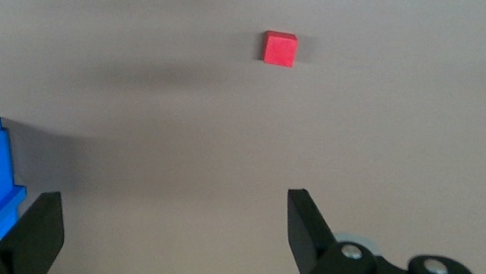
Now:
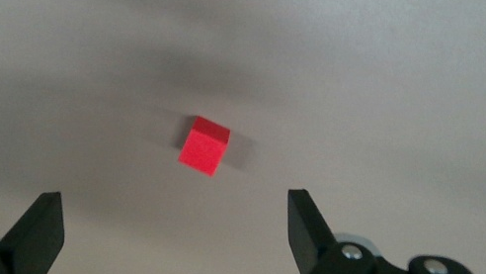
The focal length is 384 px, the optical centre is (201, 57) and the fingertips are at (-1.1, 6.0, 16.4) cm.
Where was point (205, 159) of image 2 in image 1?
[283, 54]
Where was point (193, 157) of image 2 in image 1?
[274, 56]
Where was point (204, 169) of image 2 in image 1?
[285, 63]
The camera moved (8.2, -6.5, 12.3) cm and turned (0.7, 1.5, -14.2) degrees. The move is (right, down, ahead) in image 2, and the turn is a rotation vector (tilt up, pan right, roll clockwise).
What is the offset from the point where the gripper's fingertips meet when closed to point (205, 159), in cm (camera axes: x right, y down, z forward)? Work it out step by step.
Same point in image 1: (283, 54)
Lens distortion: small
With the camera's turn undone = (283, 54) rotated by (-0.7, -1.5, 14.2) degrees = (270, 78)
Shift in y = 78 - 159 = -81 px
Pixels from centre = 78 - 57 = 21 px
Depth = (focal length × move down - pixels from centre × move ahead) / shift = (384 × (-6.5) - 21 × 12.3) / (-81) = (-2496 - 258.3) / (-81) = -2754.3 / (-81) = 34.0 cm
Right of the camera = (x - centre x) × depth / focal length = (205 - 201) × 34.0 / 384 = 0.4 cm
Down from the camera = (y - centre y) × depth / focal length = (159 - 57) × 34.0 / 384 = 9.0 cm
From the fingertips = (right, down, depth) - fingertips = (0.4, 9.0, 34.0) - (-1.1, 6.0, 16.4) = (1.5, 3.0, 17.6) cm
Would closing now pinch that exact spot? no
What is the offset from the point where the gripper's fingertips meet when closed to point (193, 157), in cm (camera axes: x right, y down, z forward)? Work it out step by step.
Same point in image 1: (274, 56)
Lens distortion: small
With the camera's turn undone = (274, 56) rotated by (-0.7, -1.5, 14.2) degrees = (261, 77)
Shift in y = 77 - 157 = -80 px
Pixels from centre = 77 - 57 = 20 px
Depth = (focal length × move down - pixels from centre × move ahead) / shift = (384 × (-6.5) - 20 × 12.3) / (-80) = (-2496 - 246) / (-80) = -2742 / (-80) = 34.3 cm
Right of the camera = (x - centre x) × depth / focal length = (193 - 201) × 34.3 / 384 = -0.7 cm
Down from the camera = (y - centre y) × depth / focal length = (157 - 57) × 34.3 / 384 = 8.9 cm
From the fingertips = (right, down, depth) - fingertips = (-0.7, 8.9, 34.3) - (-1.1, 6.0, 16.4) = (0.4, 2.9, 17.9) cm
Would closing now pinch that exact spot? no
